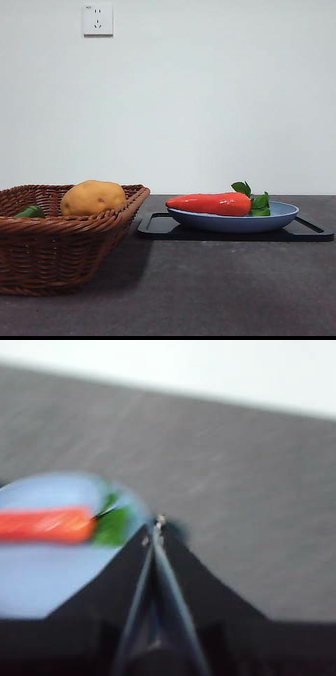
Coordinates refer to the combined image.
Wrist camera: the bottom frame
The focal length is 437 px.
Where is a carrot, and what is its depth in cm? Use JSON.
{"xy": [24, 526], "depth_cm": 43.4}
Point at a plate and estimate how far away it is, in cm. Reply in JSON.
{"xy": [11, 580], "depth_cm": 42.3}
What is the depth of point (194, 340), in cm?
77.0
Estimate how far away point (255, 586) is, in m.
0.45
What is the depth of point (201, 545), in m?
0.49
